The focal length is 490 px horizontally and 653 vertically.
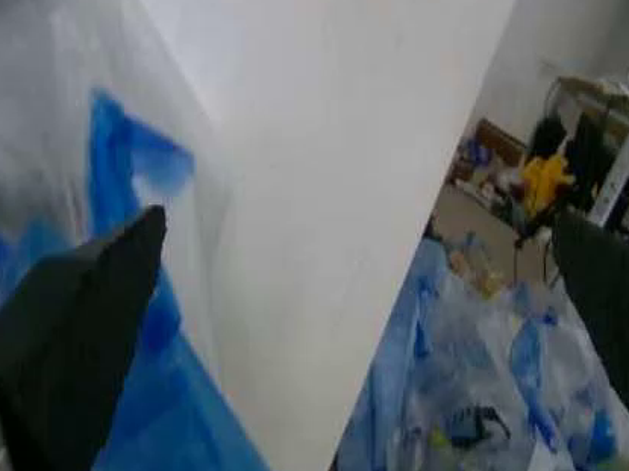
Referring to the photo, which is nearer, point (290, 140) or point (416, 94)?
point (290, 140)

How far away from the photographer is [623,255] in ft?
0.32

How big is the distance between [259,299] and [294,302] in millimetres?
49

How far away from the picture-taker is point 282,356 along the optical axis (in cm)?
49.2

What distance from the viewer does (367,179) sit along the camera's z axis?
0.47 meters

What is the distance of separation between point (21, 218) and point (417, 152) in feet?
1.28

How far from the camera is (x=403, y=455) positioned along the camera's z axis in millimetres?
844

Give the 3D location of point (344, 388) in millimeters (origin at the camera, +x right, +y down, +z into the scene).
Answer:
(38, 144, 623)

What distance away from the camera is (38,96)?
0.21 meters

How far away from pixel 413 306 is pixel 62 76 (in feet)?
2.44

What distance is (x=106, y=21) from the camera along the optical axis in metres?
0.23

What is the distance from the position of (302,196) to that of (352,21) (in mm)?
113

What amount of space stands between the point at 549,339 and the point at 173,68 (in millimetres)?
784

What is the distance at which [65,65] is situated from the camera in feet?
0.72

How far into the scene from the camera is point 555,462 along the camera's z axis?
759 millimetres

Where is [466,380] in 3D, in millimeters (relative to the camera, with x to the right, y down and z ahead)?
(265, 190, 861)

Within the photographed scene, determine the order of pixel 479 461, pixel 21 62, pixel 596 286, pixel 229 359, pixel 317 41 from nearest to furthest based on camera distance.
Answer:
pixel 596 286
pixel 21 62
pixel 317 41
pixel 229 359
pixel 479 461

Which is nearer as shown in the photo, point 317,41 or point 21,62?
point 21,62

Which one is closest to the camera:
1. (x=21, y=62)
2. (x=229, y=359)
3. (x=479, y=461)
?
(x=21, y=62)

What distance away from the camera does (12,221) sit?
222mm

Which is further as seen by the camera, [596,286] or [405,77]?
[405,77]

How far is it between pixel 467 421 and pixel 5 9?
2.608 ft

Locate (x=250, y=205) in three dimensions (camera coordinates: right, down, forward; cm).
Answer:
(-4.8, -1.8, 37.5)
